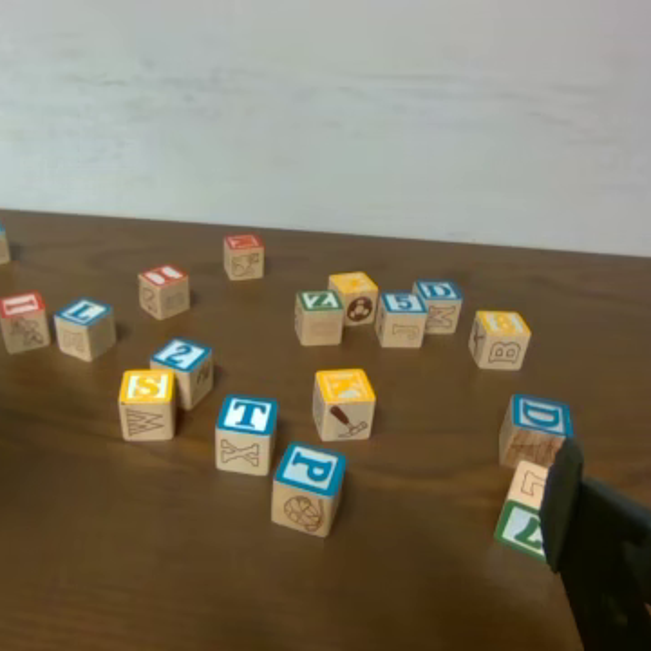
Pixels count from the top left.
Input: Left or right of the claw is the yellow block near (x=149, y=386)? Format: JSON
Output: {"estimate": "left"}
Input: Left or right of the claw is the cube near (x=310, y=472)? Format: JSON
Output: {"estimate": "right"}
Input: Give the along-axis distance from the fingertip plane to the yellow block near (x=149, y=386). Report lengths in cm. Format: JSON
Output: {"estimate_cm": 22.6}
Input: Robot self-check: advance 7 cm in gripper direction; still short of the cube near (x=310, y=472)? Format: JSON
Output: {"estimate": true}
